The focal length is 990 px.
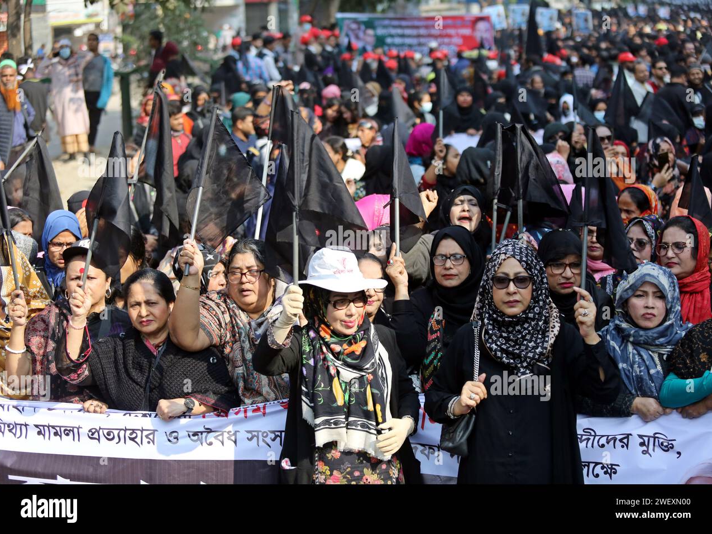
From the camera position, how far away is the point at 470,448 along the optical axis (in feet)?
13.1

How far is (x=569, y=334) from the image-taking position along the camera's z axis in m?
3.97

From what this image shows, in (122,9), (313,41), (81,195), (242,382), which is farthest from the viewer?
(313,41)

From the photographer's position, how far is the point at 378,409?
396 cm

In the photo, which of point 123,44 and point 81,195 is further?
point 123,44

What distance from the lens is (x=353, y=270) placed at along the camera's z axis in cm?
399

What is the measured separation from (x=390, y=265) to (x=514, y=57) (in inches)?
857

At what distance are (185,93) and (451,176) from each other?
5564 millimetres

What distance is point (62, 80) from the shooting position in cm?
1405

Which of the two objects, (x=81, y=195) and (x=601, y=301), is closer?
(x=601, y=301)

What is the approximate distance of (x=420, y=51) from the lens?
24969 millimetres

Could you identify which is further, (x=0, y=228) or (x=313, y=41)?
(x=313, y=41)

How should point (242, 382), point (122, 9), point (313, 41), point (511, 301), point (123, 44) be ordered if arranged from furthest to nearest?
point (313, 41) → point (123, 44) → point (122, 9) → point (242, 382) → point (511, 301)

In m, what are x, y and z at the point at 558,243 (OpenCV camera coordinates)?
(1.02, -0.12, 4.99)

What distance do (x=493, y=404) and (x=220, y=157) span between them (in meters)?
1.94

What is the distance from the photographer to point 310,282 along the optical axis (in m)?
3.94

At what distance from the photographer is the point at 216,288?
17.9 feet

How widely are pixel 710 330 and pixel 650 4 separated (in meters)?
39.6

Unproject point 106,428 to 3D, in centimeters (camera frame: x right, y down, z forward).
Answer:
(-115, 75, 459)

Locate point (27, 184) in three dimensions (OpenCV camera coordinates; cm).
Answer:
(-214, -54, 644)

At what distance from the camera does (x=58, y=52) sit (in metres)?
14.3

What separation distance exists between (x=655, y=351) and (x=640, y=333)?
104mm

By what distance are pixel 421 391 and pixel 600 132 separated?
16.4 feet
